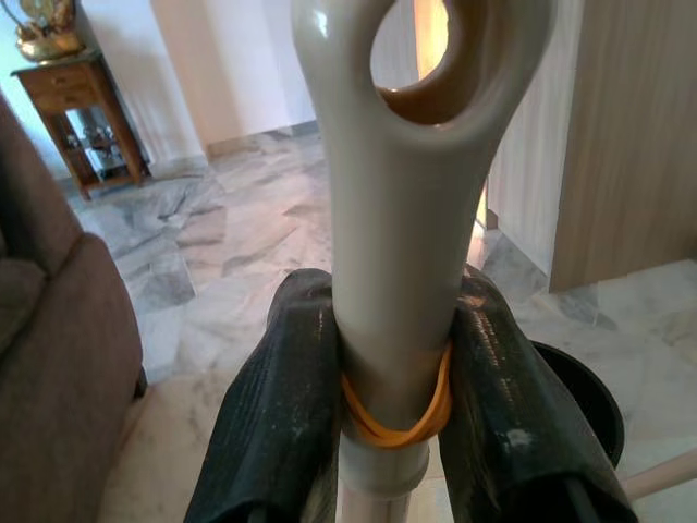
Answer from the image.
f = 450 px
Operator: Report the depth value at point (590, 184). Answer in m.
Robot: 1.044 m
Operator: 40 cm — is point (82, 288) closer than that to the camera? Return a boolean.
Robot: false
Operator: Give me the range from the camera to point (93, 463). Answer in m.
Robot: 0.837 m
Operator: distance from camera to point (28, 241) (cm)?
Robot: 84.6 cm
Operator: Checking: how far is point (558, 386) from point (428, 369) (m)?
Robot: 0.019 m
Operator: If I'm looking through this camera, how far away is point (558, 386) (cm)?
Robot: 6.3 cm
